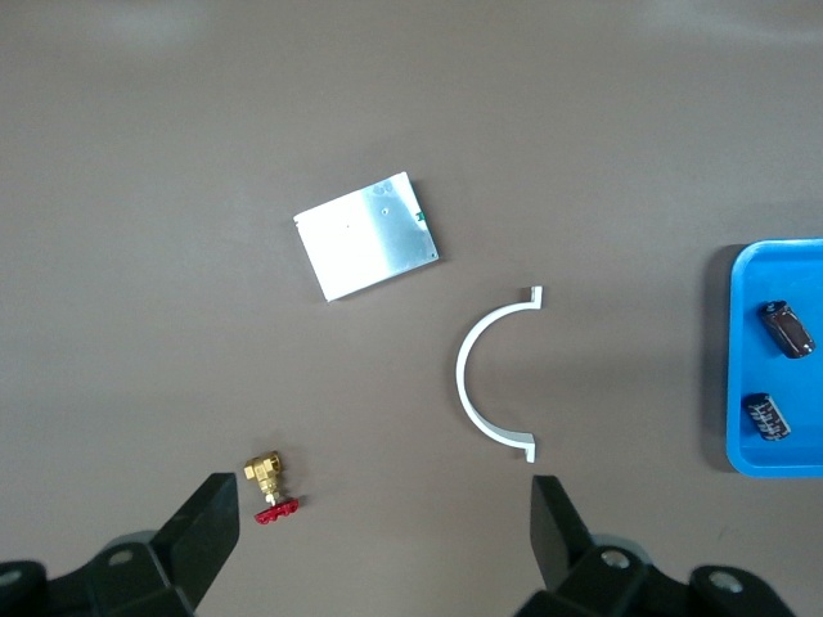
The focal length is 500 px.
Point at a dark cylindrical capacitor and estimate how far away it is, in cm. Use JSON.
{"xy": [773, 427], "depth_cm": 54.6}
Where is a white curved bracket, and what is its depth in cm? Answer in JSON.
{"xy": [516, 440], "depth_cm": 56.5}
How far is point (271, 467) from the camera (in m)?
0.578
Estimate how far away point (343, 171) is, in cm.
56.4
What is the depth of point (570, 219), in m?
0.562
